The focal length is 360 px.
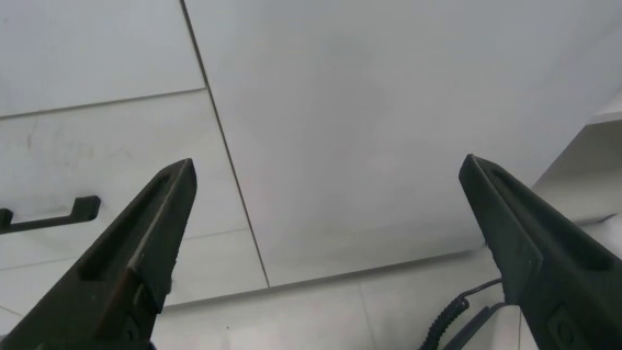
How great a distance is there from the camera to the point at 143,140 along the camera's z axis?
0.894 ft

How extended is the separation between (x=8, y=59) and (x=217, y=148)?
0.144 m

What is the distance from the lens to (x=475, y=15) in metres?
0.247

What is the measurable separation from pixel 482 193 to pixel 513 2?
20.0cm

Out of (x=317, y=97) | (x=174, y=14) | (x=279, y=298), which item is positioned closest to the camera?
(x=174, y=14)

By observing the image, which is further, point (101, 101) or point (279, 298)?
point (279, 298)

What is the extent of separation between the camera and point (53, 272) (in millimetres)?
412

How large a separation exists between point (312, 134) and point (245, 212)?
0.133m

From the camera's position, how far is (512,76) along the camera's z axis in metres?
0.305

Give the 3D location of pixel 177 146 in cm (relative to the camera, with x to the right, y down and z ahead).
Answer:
(-10.8, -2.3, 28.5)

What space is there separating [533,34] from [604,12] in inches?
2.14

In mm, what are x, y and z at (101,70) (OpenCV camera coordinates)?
(-130, -65, 218)

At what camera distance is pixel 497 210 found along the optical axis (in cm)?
10.3

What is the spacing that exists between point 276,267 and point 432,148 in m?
0.292

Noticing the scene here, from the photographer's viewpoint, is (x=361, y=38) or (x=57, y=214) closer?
(x=361, y=38)

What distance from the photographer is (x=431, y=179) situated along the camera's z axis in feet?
1.369

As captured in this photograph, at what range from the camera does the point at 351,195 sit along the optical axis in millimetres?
407

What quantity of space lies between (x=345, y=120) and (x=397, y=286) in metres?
0.503

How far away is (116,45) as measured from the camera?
0.682 feet

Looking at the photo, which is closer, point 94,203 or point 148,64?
point 148,64

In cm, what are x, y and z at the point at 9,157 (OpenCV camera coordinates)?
(-22.5, -1.3, 25.8)

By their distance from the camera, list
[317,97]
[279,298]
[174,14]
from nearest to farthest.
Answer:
[174,14] → [317,97] → [279,298]

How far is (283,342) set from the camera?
638mm
